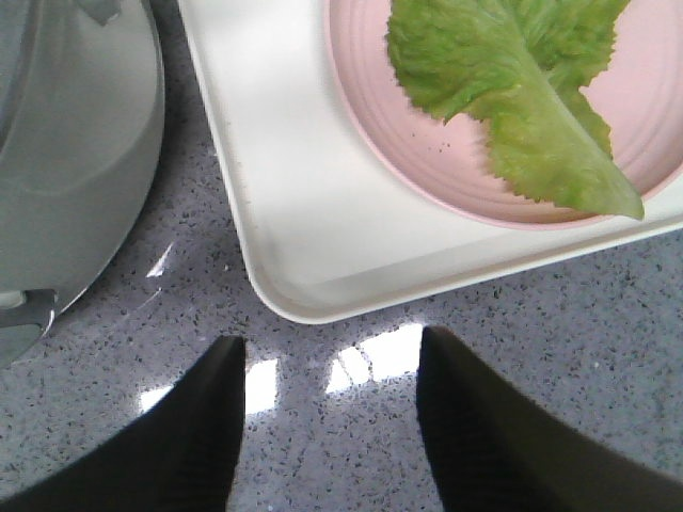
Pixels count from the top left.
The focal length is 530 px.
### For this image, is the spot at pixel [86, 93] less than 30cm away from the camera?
Yes.

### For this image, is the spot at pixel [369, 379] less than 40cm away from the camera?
Yes.

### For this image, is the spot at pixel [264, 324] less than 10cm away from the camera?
No.

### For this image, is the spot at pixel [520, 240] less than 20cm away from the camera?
No.

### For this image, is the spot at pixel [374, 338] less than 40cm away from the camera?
Yes.

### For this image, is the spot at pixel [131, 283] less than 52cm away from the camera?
Yes.

